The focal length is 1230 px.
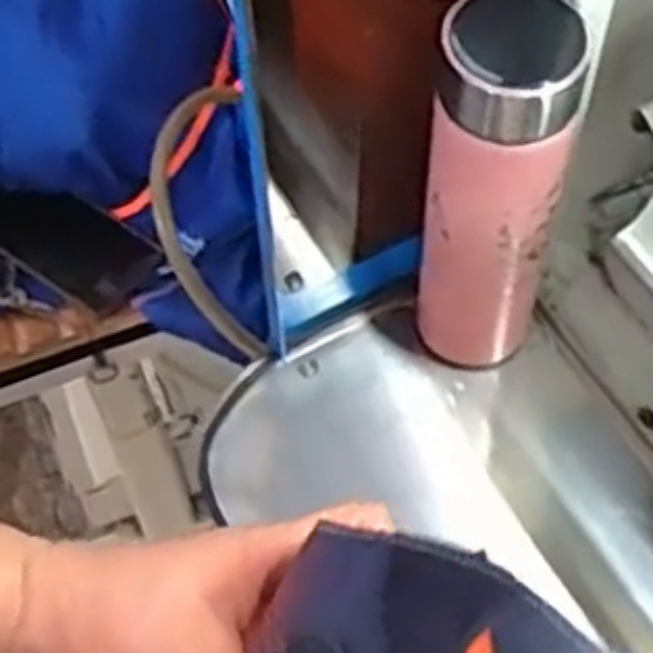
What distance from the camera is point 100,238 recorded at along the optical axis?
1.052m

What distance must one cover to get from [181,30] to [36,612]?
645mm

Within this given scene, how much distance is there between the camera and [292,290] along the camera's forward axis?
2.143 ft

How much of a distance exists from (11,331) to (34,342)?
0.063 ft

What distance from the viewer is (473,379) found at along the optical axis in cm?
69.8

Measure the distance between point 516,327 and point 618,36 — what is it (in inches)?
6.37

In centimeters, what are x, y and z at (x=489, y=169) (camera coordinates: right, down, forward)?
(7.3, -7.0, 55.0)

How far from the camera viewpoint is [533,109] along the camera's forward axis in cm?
51.6

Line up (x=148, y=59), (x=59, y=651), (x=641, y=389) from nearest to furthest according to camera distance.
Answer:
(x=59, y=651) < (x=641, y=389) < (x=148, y=59)

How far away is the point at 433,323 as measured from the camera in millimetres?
673

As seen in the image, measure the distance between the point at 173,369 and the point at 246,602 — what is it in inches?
32.59

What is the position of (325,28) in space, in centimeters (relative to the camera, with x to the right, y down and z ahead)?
(0.0, -16.6, 69.8)

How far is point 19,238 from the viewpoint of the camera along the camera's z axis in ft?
3.409

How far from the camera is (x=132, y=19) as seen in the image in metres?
0.969

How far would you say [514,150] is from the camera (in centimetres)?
53.8

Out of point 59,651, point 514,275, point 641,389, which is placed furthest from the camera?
point 641,389

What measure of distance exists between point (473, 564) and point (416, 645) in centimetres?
3.5

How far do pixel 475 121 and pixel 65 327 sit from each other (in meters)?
0.537

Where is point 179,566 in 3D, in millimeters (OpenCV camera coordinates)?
(-50, 82, 421)

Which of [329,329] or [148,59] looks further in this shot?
[148,59]

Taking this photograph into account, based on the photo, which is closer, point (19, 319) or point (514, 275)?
point (514, 275)

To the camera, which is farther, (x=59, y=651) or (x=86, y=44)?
(x=86, y=44)

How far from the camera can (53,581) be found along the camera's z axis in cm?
41.1
